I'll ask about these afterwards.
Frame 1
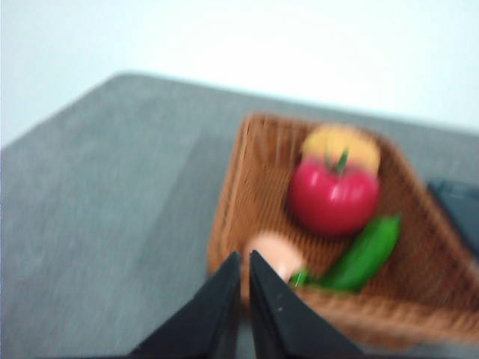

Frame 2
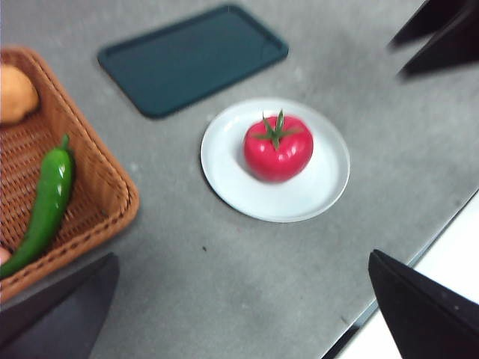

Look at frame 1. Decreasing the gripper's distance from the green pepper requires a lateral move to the right.
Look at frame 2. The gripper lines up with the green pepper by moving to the left.
